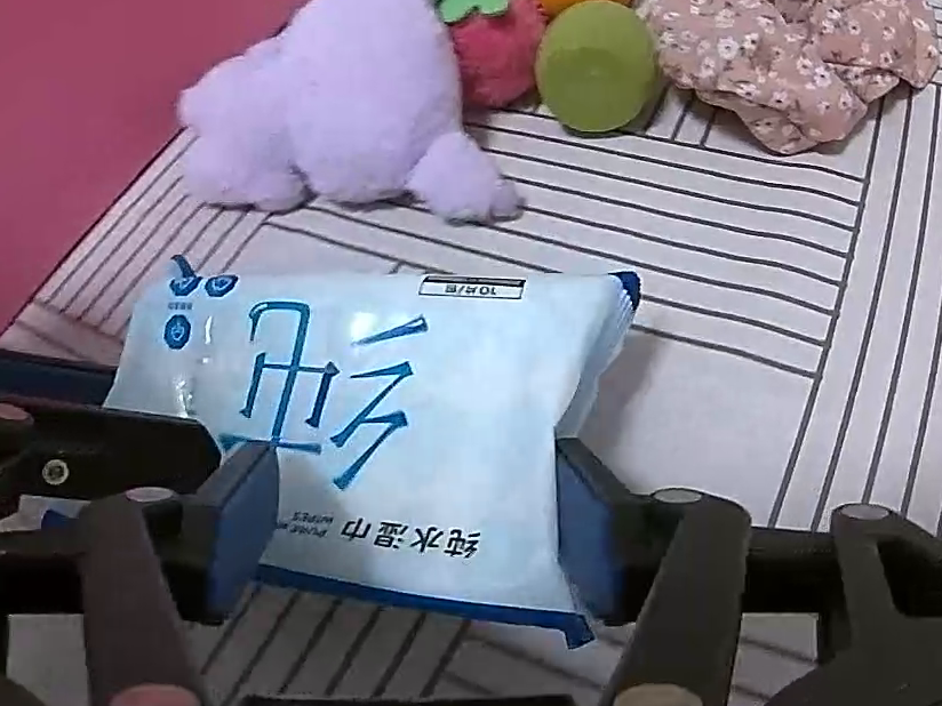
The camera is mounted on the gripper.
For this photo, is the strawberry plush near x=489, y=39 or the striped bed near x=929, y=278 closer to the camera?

the striped bed

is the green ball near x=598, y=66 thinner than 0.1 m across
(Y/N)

Y

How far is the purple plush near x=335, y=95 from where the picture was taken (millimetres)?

around 257 mm

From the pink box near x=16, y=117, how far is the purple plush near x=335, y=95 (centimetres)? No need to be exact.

around 11 cm

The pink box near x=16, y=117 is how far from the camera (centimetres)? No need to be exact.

around 27 cm

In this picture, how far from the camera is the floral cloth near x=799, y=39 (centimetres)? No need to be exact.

around 24 cm

